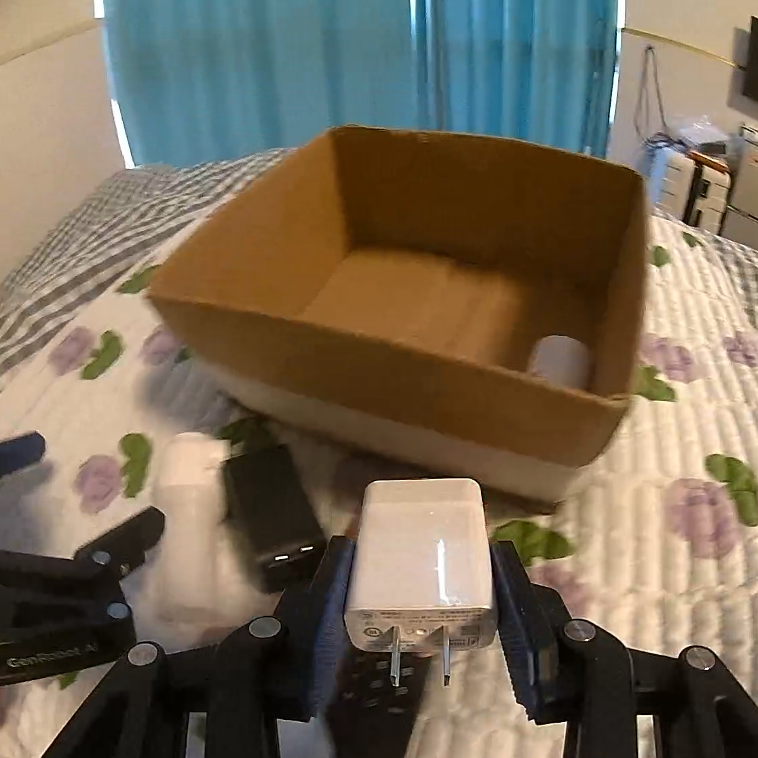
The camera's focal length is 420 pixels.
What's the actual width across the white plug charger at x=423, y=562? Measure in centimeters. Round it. 4 centimeters
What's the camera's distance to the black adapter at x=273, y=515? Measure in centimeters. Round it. 18 centimeters
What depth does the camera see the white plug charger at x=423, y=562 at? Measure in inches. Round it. 4 inches
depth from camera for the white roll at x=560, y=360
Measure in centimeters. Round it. 21 centimeters
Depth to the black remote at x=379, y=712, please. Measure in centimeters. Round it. 15 centimeters
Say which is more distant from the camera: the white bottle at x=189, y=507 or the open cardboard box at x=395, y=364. the white bottle
